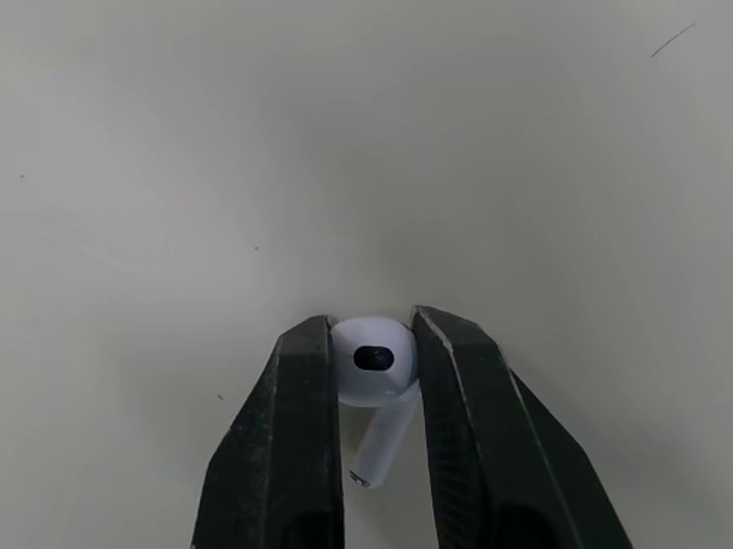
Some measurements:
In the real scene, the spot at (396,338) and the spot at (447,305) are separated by 1.2 centimeters, point to point.
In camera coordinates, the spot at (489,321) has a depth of 10.3 centimeters.
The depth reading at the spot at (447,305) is 10.2 centimeters.
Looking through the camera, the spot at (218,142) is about 9.6 centimeters away.
